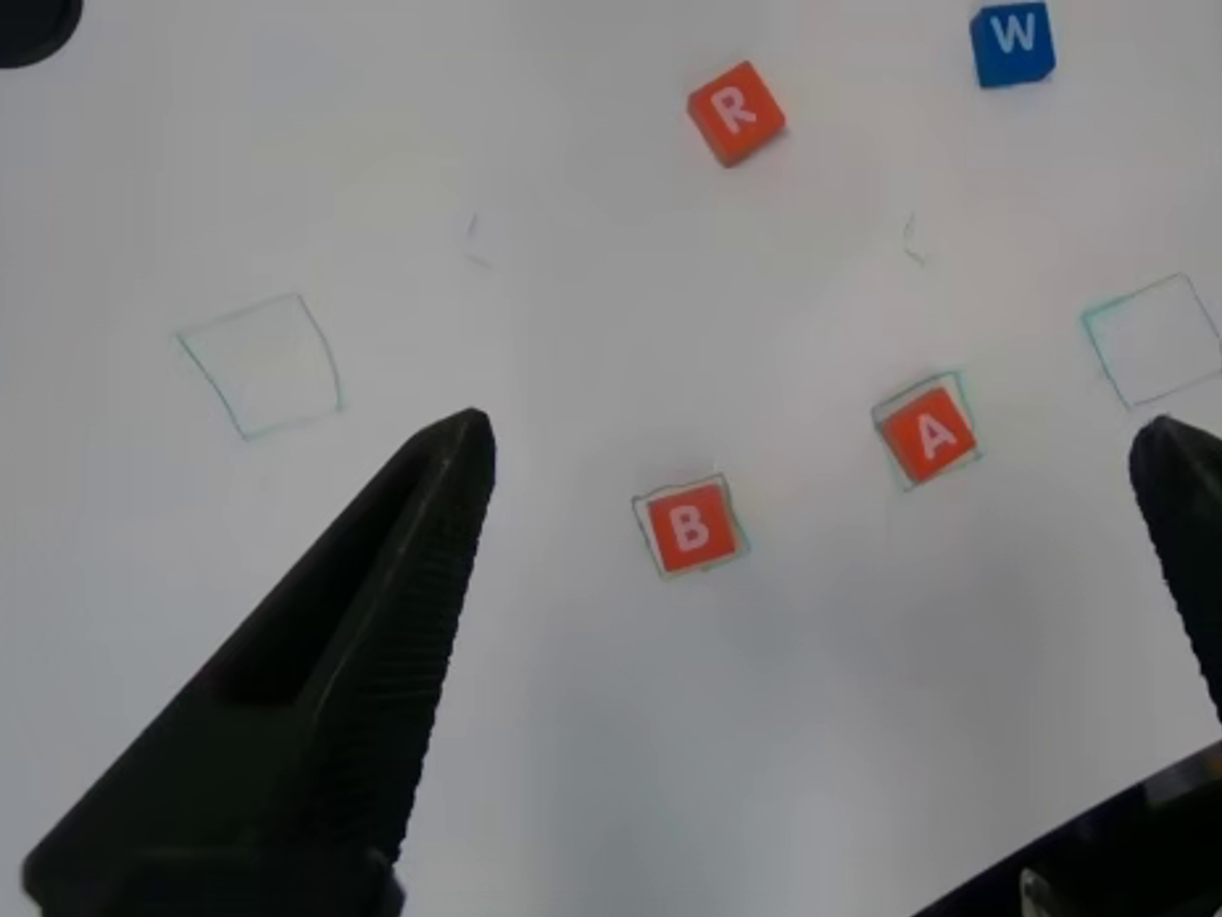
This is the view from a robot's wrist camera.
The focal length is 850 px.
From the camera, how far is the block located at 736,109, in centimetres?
Approx. 34.3 cm.
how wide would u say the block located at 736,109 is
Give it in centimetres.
Approx. 3.3 cm.
